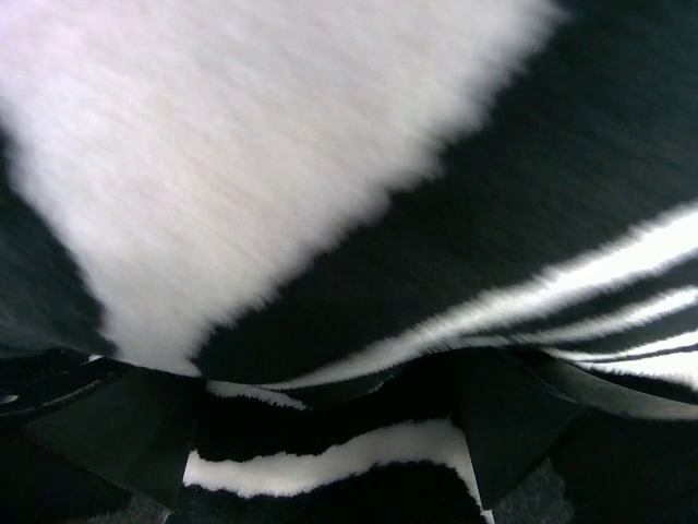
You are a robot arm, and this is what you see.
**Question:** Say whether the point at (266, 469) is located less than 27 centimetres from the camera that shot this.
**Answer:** yes

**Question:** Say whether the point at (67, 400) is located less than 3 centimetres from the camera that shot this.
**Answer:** no

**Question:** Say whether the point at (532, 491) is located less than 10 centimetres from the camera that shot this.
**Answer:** yes

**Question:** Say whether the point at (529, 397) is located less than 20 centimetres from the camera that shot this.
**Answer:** yes

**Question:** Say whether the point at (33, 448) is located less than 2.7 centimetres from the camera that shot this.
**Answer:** no

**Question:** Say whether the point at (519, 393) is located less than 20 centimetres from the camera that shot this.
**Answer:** yes

